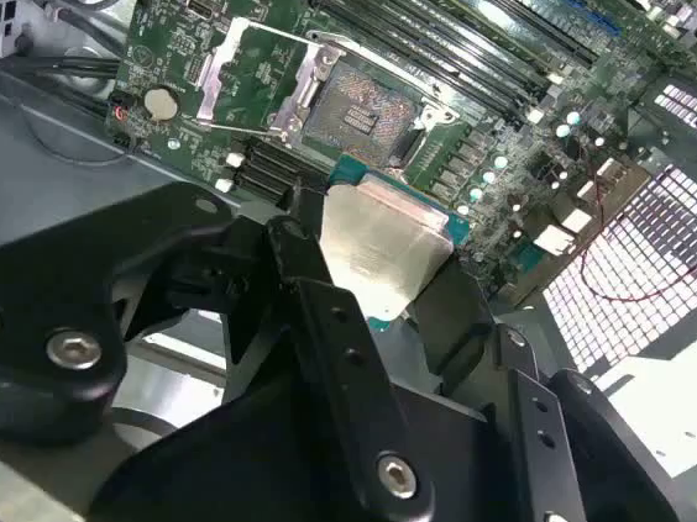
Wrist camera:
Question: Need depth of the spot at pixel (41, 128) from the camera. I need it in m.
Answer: 0.294 m

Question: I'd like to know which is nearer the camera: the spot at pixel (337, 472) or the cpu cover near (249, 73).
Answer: the spot at pixel (337, 472)

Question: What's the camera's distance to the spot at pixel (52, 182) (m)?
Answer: 0.267 m

